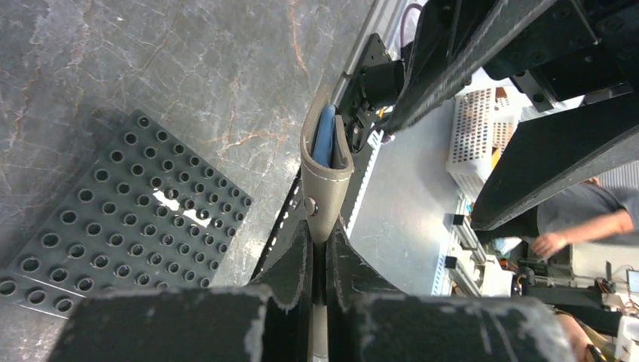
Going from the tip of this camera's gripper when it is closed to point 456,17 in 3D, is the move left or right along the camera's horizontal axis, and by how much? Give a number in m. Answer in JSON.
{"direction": "right", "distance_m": 0.058}

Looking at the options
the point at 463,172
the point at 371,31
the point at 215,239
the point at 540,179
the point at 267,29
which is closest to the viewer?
the point at 540,179

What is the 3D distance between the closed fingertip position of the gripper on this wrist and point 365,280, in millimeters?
72

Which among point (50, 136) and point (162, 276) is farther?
point (162, 276)

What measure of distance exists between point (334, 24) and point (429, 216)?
441 millimetres

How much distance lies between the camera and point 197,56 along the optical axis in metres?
0.297

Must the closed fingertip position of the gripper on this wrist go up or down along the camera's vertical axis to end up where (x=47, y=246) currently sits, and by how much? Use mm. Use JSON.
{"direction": "down", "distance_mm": 20}

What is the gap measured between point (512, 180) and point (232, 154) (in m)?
0.248

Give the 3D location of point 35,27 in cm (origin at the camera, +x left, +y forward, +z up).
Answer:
(18.8, 21.0, 10.0)

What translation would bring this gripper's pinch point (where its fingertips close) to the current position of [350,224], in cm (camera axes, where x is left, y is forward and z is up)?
(-3.8, 32.3, -4.3)

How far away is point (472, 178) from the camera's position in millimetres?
748

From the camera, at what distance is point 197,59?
297 millimetres

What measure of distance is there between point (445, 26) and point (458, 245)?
2.551ft

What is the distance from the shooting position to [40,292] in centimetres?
20.0

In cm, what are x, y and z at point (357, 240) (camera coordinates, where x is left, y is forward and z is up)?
(-4.9, 48.9, -8.8)

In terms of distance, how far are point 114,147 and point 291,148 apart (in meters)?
0.195

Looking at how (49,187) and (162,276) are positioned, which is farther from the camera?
(162,276)

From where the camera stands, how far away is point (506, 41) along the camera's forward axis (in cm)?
12.1

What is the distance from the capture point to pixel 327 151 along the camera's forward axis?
11.8 centimetres

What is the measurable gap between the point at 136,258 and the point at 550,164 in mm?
264

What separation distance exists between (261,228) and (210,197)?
0.285ft

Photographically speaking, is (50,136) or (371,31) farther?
(371,31)

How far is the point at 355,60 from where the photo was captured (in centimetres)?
49.7

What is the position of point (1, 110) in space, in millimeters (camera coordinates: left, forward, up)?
(197, 197, 44)

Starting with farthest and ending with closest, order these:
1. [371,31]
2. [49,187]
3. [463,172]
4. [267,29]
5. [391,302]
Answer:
1. [463,172]
2. [371,31]
3. [267,29]
4. [49,187]
5. [391,302]

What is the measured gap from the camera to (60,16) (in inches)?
8.65

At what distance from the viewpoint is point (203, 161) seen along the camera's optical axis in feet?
0.912
